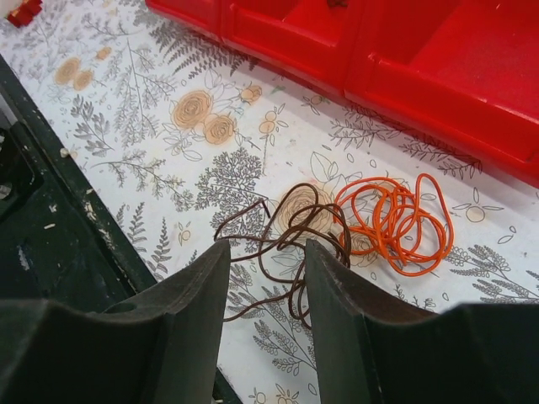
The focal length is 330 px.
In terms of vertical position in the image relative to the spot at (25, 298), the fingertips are further up.
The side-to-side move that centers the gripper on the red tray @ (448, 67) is 11.7 cm right.
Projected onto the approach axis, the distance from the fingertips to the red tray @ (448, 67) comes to 12.5 cm.
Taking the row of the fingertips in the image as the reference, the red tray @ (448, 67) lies above it.
